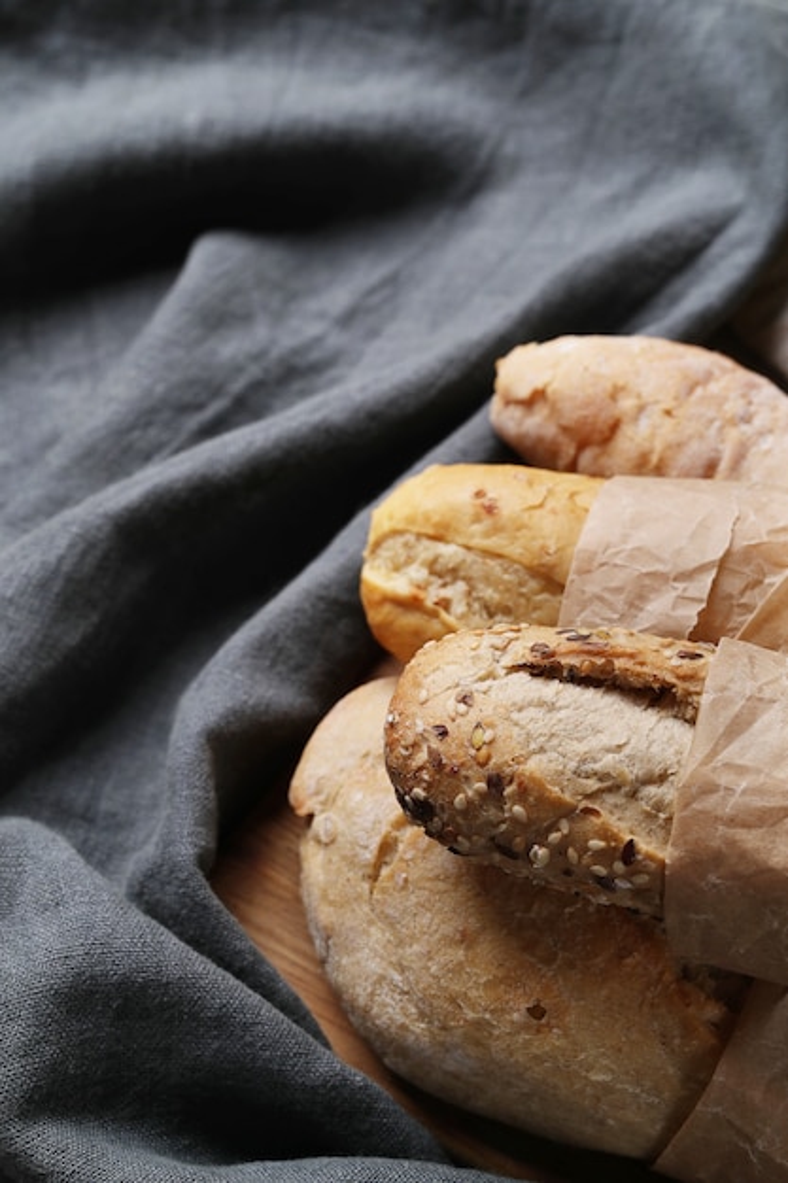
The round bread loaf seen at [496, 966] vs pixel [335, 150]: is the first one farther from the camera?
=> no
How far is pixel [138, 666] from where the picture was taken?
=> 0.735 metres
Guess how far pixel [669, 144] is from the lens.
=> 0.806 metres
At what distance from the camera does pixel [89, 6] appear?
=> 0.861 metres
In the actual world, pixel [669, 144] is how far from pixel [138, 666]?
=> 0.290 metres
